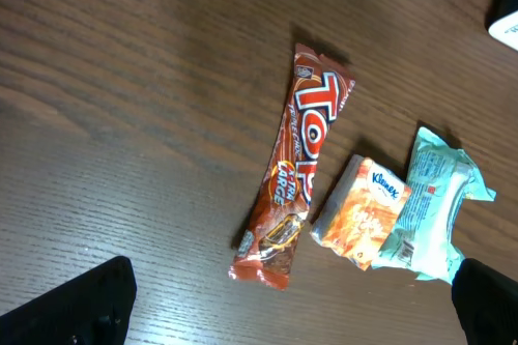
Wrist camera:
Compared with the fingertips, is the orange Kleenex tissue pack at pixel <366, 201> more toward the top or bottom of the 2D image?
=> The orange Kleenex tissue pack at pixel <366, 201> is nearer the top of the 2D image than the fingertips.
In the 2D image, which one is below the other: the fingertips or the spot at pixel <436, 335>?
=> In the 2D image, the spot at pixel <436, 335> is below the fingertips.
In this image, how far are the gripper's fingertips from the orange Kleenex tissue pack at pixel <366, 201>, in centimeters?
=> The gap is 16.1 centimeters.
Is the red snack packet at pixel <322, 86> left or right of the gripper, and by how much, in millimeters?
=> 21 millimeters to the right, roughly.
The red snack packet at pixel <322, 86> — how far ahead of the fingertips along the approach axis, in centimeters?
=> About 15.4 centimeters along the axis.
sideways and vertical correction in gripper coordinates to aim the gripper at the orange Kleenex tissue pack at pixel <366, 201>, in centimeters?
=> The gripper should go 5.5 centimeters to the right and 6.4 centimeters down.
